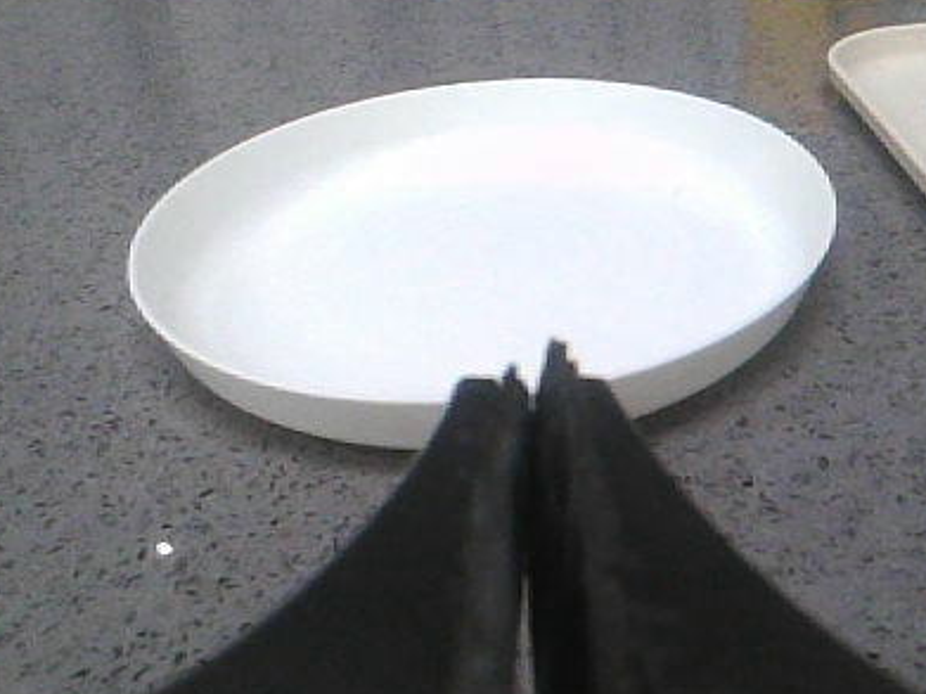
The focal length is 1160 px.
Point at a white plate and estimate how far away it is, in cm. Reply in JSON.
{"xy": [389, 247], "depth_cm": 33.5}
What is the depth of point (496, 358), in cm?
27.8
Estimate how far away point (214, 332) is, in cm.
29.2
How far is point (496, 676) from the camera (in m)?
0.07
